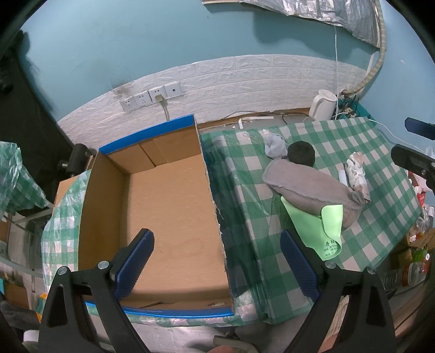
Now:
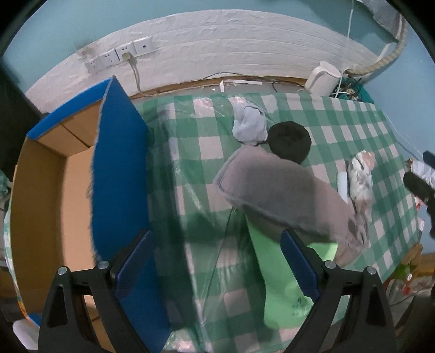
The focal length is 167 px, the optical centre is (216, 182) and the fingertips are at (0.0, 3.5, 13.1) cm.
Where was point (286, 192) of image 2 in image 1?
[306, 181]
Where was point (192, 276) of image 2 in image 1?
[254, 241]
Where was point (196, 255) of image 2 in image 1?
[255, 227]
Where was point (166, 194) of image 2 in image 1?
[229, 193]
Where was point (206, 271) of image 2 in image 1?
[262, 238]
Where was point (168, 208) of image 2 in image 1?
[231, 201]
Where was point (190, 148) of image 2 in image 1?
[240, 164]
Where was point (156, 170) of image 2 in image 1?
[220, 178]
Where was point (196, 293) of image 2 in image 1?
[258, 254]
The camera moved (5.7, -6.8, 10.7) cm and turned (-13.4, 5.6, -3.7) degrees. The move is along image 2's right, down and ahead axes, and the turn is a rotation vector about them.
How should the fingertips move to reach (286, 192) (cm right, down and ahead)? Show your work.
Match in image 1: (306, 181)
Lens distortion: noticeable, but triangulation still works here
With the camera's turn undone = (306, 181) rotated by (13.4, -5.6, 3.7) degrees = (289, 147)
Disparity in y = 147 - 192 = -45 px
Pixels from centre = 147 - 182 = -35 px
Depth = (focal length * move down - pixels from centre * move ahead) / disparity = (167 * (-6.8) - (-35) * 10.7) / (-45) = (-1135.6 - (-374.5)) / (-45) = -761.1 / (-45) = 16.9 cm
Right of the camera ≈ 7.6 cm
Down from the camera ≈ 1.0 cm
From the fingertips = (right, down, depth) - fingertips = (7.6, 1.0, 16.9) - (0.0, 3.5, 13.1) = (7.6, -2.5, 3.8) cm
Is that point where the fingertips would close? no
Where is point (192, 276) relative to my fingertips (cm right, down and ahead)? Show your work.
Match in image 1: (254, 241)
Lens distortion: too large to triangulate
Depth by eye ≈ 16.4 cm
Right of the camera ≈ -2.6 cm
Down from the camera ≈ 10.4 cm
From the fingertips = (right, down, depth) - fingertips = (-2.6, 10.4, 16.4) - (0.0, 3.5, 13.1) = (-2.6, 6.9, 3.3) cm
Is that point where the fingertips would close? no
